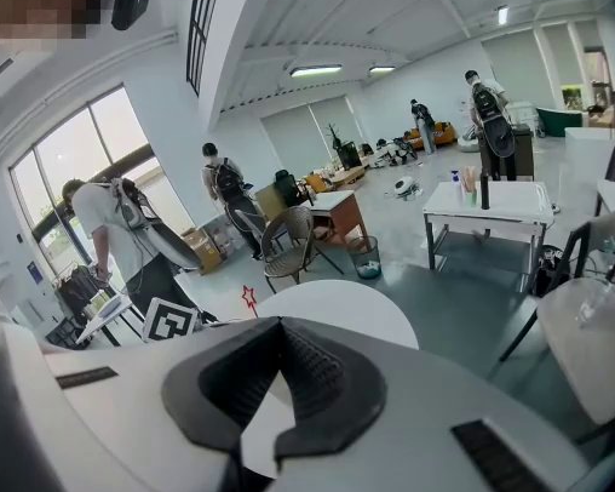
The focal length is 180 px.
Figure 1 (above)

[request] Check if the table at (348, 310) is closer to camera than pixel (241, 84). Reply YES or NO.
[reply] YES
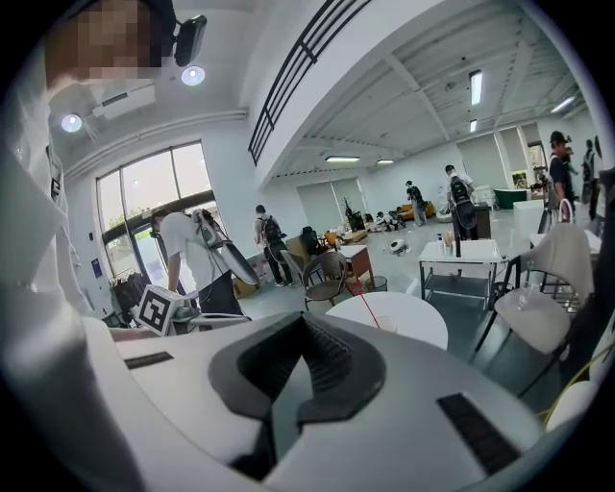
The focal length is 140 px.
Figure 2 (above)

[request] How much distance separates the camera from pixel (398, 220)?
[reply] 494 centimeters
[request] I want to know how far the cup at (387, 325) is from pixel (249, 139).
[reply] 535 centimeters
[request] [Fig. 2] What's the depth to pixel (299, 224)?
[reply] 461 centimeters
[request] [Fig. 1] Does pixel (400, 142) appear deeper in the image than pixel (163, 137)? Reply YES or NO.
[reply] YES
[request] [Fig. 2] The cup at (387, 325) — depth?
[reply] 36 centimeters
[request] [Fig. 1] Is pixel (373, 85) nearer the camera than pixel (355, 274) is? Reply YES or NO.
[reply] NO
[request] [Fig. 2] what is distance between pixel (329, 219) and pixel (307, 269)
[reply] 400 centimeters
